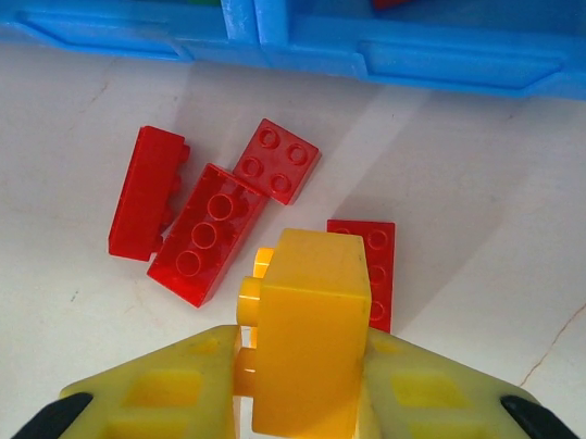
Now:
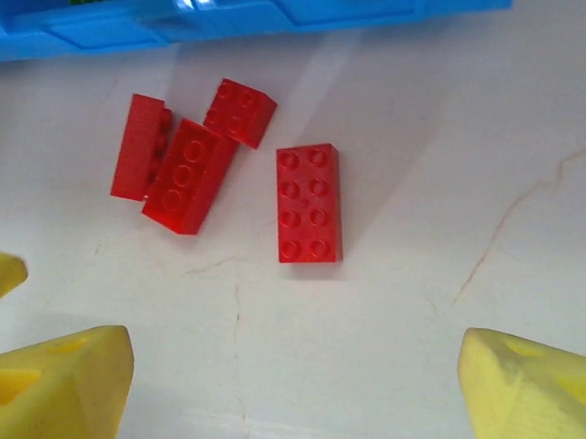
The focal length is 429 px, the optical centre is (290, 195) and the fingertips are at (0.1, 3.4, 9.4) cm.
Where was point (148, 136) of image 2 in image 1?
[162, 180]
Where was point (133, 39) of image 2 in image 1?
[143, 47]
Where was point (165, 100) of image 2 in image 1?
[183, 133]
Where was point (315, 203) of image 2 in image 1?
[371, 289]
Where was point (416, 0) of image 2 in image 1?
[537, 84]
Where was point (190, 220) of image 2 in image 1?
[209, 287]
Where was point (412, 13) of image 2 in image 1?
[517, 90]
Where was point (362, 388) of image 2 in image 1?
out of view
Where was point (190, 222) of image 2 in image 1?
[209, 289]
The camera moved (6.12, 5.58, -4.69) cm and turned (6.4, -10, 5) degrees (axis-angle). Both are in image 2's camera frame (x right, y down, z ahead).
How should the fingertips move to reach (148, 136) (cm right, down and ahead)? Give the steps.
Match in image 1: (162, 180)
Lens distortion: small
Corrected for the turn = (162, 180) rotated by (-6.4, 10, -5) degrees = (241, 235)
Disparity in y = 235 - 136 = 99 px
Pixels from centre = 235 - 195 = 40 px
Depth = (focal length × move down - pixels from centre × move ahead) / disparity = (429 × 5.58 - 40 × (-4.69)) / 99 = (2393.82 - (-187.6)) / 99 = 2581.42 / 99 = 26.1 cm
Right of the camera = (x - centre x) × depth / focal length = (148 - 290) × 26.1 / 429 = -8.6 cm
Down from the camera = (y - centre y) × depth / focal length = (136 - 195) × 26.1 / 429 = -3.6 cm
From the fingertips = (right, down, depth) - fingertips = (-8.6, -3.6, 26.1) - (0.1, 3.4, 9.4) = (-8.7, -7.0, 16.7) cm
Between the fingers? no
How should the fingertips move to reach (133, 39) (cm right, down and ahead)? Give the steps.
Match in image 1: (143, 47)
Lens distortion: small
Corrected for the turn = (143, 47) rotated by (-6.4, 10, -5) degrees = (216, 113)
Disparity in x = 216 - 133 = 83 px
Pixels from centre = 216 - 290 = -74 px
Depth = (focal length × move right - pixels from centre × move ahead) / disparity = (429 × 6.12 - (-74) × (-4.69)) / 83 = (2625.48 - 347.06) / 83 = 2278.42 / 83 = 27.5 cm
Right of the camera ≈ -10.2 cm
Down from the camera ≈ -10.1 cm
From the fingertips = (right, down, depth) - fingertips = (-10.2, -10.1, 27.5) - (0.1, 3.4, 9.4) = (-10.3, -13.5, 18.1) cm
Between the fingers? no
